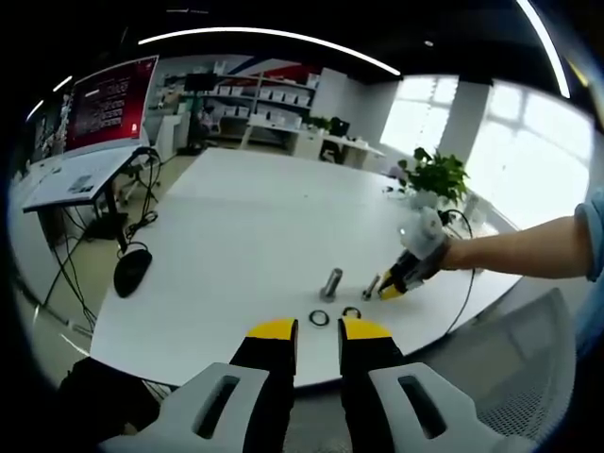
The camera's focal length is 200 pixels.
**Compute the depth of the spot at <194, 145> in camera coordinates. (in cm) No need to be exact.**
Estimated at 302 cm.

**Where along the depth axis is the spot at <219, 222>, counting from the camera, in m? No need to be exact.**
It's roughly 0.47 m from the lens.

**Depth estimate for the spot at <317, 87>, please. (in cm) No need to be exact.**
Close to 414 cm.

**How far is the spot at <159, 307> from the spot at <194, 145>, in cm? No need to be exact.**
Around 379 cm.

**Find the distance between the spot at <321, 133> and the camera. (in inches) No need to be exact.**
114 in or so.

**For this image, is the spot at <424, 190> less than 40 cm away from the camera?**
nope

